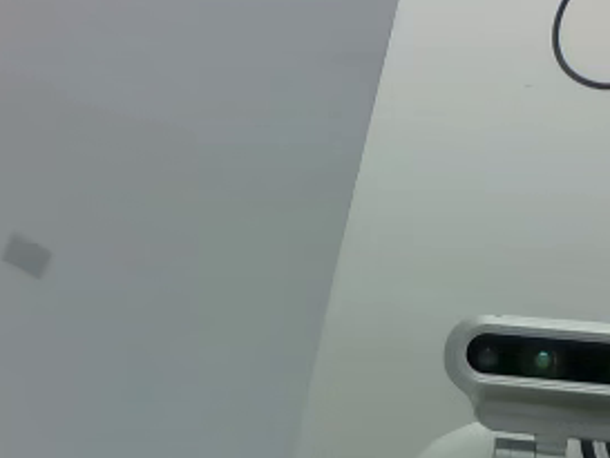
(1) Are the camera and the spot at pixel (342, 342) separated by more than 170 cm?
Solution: Yes.
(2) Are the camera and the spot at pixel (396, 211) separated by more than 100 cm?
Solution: Yes.
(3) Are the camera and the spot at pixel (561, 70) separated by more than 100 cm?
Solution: Yes.
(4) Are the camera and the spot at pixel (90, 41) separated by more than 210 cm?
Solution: No.
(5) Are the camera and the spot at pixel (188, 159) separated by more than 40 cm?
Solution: Yes.
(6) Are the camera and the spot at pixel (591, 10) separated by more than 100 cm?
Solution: Yes.
